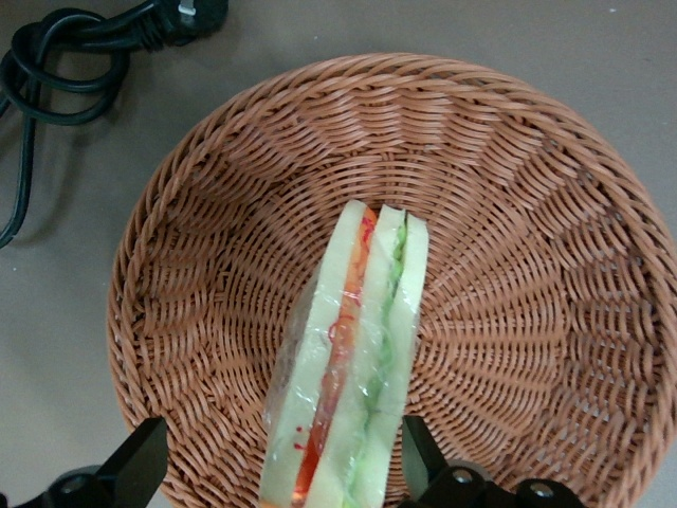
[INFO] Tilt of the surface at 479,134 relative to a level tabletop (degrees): 46°
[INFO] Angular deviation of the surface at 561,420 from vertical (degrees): 57°
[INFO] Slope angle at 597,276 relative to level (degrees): 41°
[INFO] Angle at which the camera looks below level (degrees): 82°
